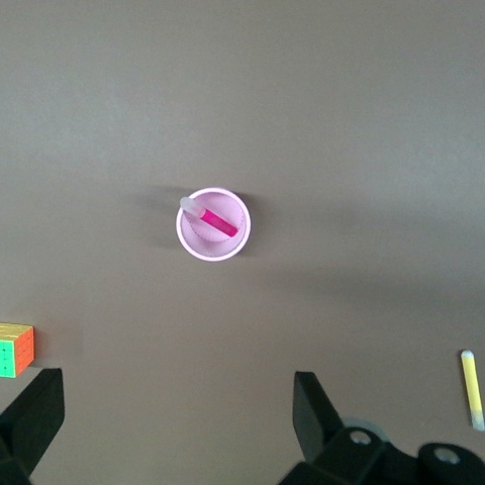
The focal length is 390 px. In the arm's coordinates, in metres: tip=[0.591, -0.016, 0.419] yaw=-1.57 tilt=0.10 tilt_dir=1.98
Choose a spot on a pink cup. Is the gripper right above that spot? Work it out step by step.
Pink cup: pixel (205, 247)
Where the gripper would land: (221, 252)
Gap right in the image ≈ -0.020 m
Gap up in the image ≈ 0.014 m
Image right, in the arm's axes = (cos(yaw), sin(yaw)) = (cos(-1.57), sin(-1.57)) = (0.001, -1.000)
Image up, in the arm's axes = (-sin(yaw), cos(yaw)) = (1.000, 0.001)
Move = gap right × image right + gap up × image up = -0.020 × (0.001, -1.000) + 0.014 × (1.000, 0.001) = (0.014, 0.020) m
New position = tip + move = (0.591, -0.016) + (0.014, 0.020) = (0.605, 0.004) m
Distance to move = √(0.014² + 0.020²) = 0.024 m
Lined up (within 0.02 m)? 0.024 ≥ 0.02, so no
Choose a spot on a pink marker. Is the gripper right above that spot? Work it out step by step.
Pink marker: pixel (190, 206)
Where the gripper would land: (221, 252)
Gap right in the image ≈ -0.031 m
Gap up in the image ≈ 0.071 m
Image right, in the arm's axes = (cos(yaw), sin(yaw)) = (cos(-1.57), sin(-1.57)) = (0.001, -1.000)
Image up, in the arm's axes = (-sin(yaw), cos(yaw)) = (1.000, 0.001)
Move = gap right × image right + gap up × image up = -0.031 × (0.001, -1.000) + 0.071 × (1.000, 0.001) = (0.071, 0.031) m
New position = tip + move = (0.591, -0.016) + (0.071, 0.031) = (0.662, 0.015) m
Distance to move = √(0.071² + 0.031²) = 0.077 m
Lined up (within 0.02 m)? 0.077 ≥ 0.02, so no
